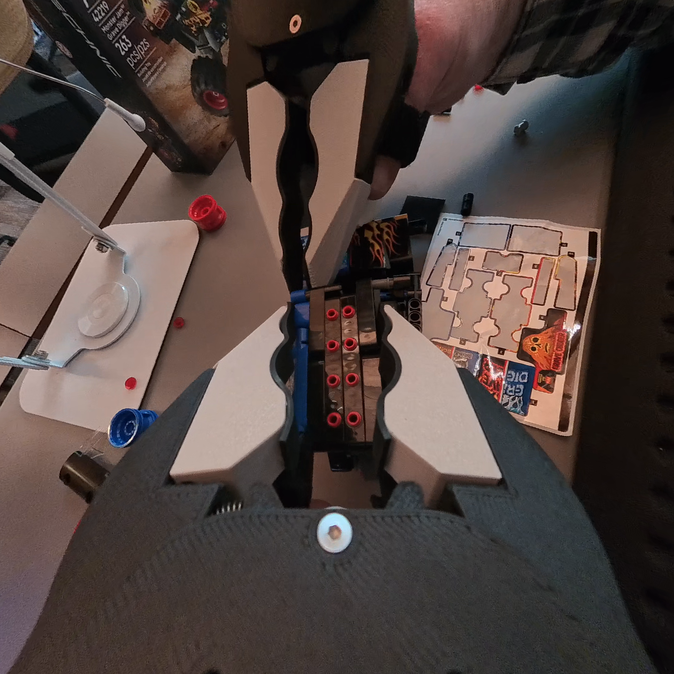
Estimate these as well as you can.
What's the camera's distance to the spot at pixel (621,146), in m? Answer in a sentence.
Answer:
The spot at pixel (621,146) lies at roughly 0.20 metres from the camera.
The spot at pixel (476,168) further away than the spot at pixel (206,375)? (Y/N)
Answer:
Y
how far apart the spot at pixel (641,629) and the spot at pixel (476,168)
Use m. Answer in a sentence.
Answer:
Going straight from the spot at pixel (641,629) to the spot at pixel (476,168) covers 0.29 metres.
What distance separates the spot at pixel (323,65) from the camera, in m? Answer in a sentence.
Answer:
The spot at pixel (323,65) appears at a camera distance of 0.13 metres.
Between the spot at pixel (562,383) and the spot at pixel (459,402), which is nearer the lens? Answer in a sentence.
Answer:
In this photo, of the spot at pixel (459,402) and the spot at pixel (562,383), the one closer to the camera is the spot at pixel (459,402).
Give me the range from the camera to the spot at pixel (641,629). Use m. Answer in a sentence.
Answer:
The camera's distance to the spot at pixel (641,629) comes out to 0.12 metres.
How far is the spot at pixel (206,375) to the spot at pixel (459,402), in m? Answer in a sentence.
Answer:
The segment joining the spot at pixel (206,375) and the spot at pixel (459,402) has a length of 0.08 metres.
